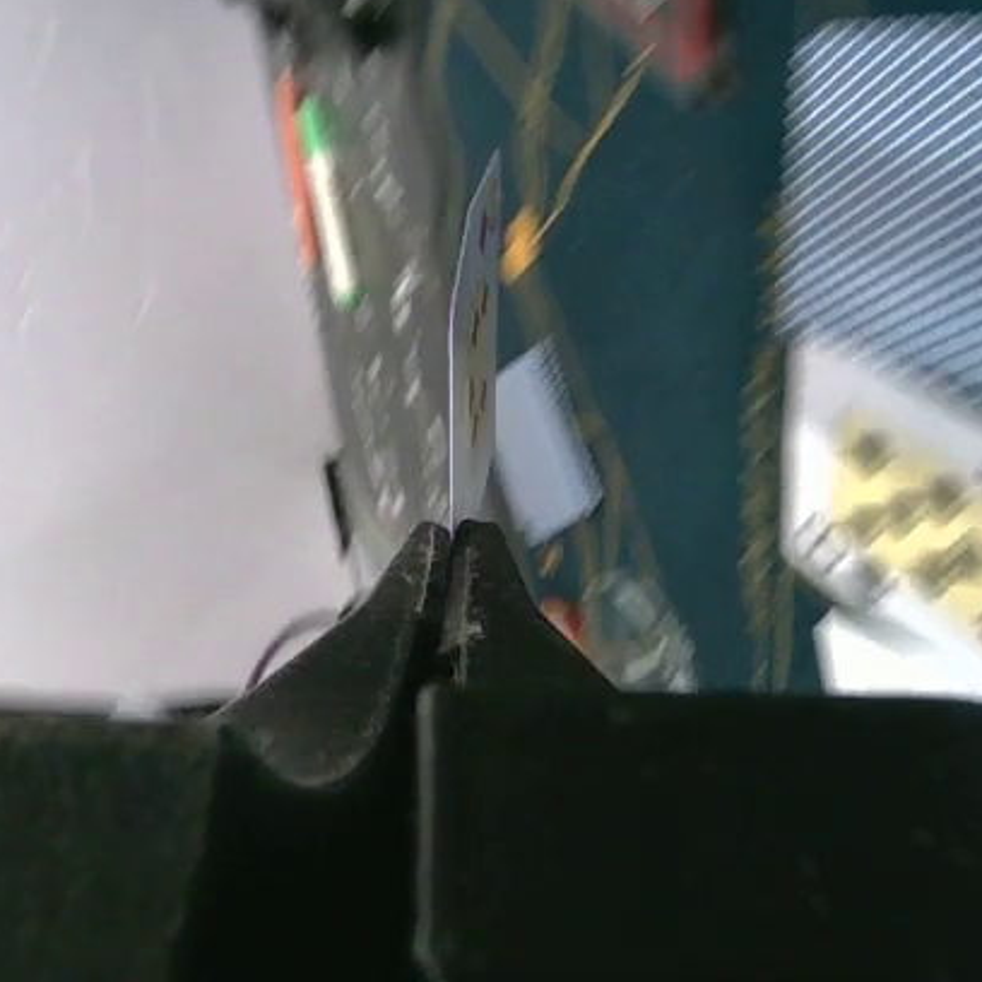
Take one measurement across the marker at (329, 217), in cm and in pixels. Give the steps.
Physical size ≈ 13.6 cm
Endpoints: (306, 97), (347, 307)
Size in the image = √((347 − 306)² + (307 − 97)²) = 214 px
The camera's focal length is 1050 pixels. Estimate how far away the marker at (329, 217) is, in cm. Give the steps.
Depth = focal length × physical size / size in the image = 1050 × 13.6 / 214 = 66.7 cm
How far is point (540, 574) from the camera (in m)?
0.465
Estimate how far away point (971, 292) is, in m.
0.190
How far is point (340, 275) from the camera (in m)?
0.695
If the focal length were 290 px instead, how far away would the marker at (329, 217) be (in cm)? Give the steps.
Depth = focal length × physical size / size in the image = 290 × 13.6 / 214 = 18.4 cm
